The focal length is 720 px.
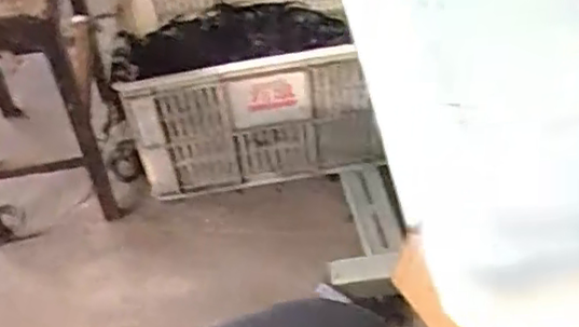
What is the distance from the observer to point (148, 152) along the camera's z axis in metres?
1.463

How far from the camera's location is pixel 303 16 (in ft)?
5.134

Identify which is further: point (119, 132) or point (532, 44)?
point (119, 132)

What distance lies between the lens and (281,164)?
5.024ft

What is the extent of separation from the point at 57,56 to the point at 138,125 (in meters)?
0.253

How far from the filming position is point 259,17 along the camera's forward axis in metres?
1.627

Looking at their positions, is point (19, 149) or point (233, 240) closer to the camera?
point (233, 240)

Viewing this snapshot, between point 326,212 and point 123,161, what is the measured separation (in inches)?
18.28

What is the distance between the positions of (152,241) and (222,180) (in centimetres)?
18.8

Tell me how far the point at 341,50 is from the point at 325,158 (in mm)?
311

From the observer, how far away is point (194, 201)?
1541mm

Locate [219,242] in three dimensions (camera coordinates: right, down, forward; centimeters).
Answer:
(-14.2, 15.7, 145.9)

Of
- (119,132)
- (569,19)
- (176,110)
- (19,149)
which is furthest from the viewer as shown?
(19,149)

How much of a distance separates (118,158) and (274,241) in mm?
409

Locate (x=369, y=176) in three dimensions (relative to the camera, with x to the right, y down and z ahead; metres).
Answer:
(0.162, 0.026, 1.503)

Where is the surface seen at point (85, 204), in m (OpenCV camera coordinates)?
(-0.431, 0.087, 1.519)

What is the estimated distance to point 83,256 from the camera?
146.3cm

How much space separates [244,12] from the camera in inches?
61.16

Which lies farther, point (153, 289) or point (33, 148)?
point (33, 148)

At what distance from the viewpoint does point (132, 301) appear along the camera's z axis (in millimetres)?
1436

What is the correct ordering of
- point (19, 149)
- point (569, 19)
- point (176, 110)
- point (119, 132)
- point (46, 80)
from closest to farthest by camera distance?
point (569, 19) → point (176, 110) → point (119, 132) → point (19, 149) → point (46, 80)

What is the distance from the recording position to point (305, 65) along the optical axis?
1280 mm

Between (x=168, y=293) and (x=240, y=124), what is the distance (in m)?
0.355
